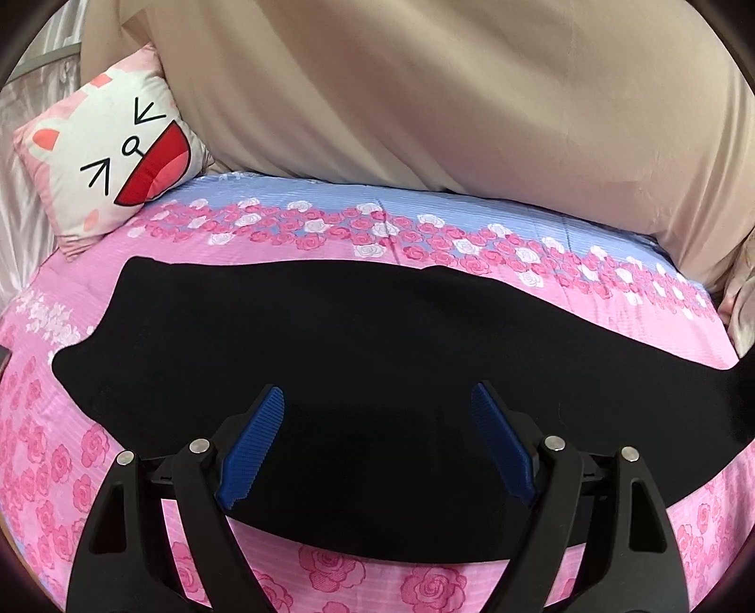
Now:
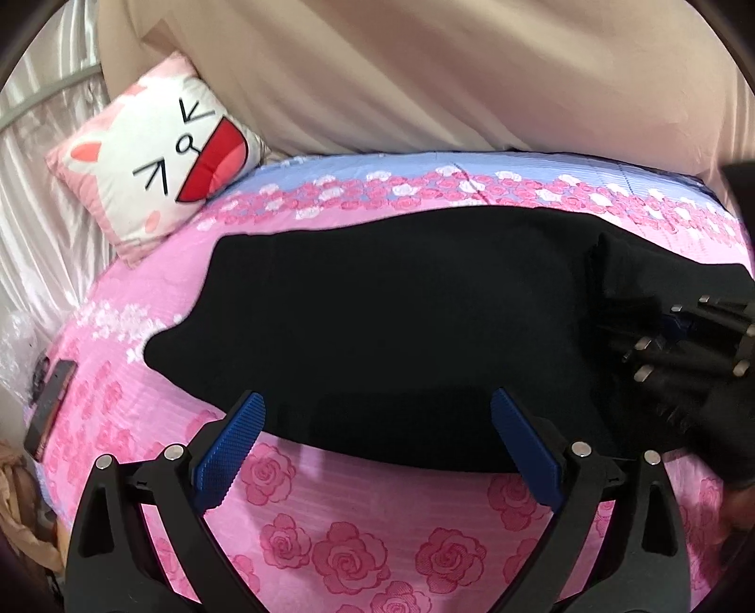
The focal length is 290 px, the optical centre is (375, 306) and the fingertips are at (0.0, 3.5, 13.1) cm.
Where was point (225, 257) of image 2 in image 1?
[131, 279]
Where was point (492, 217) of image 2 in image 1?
[373, 274]
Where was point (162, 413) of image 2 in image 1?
[67, 419]
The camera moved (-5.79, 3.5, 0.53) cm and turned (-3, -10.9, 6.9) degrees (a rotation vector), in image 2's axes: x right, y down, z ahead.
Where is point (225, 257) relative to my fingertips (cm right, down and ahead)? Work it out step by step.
In image 1: (131, 279)
Lens distortion: too large to triangulate
Depth ~ 23.6 cm
Right of the camera ~ -13.7 cm
Down from the camera ~ -4.5 cm
From the fingertips = (right, down, depth) - fingertips = (-13.7, -4.5, 23.6) - (0.0, 3.5, 13.1) = (-13.7, -8.0, 10.5) cm
Would the fingertips close on that exact spot? no
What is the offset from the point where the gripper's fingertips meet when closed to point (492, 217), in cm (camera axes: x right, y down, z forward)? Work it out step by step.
In image 1: (373, 274)
Lens distortion: too large to triangulate
Depth ~ 22.3 cm
Right of the camera ~ 9.9 cm
Down from the camera ~ -7.6 cm
From the fingertips = (right, down, depth) - fingertips = (9.9, -7.6, 22.3) - (0.0, 3.5, 13.1) = (9.9, -11.1, 9.2) cm
Would the fingertips close on that exact spot? no
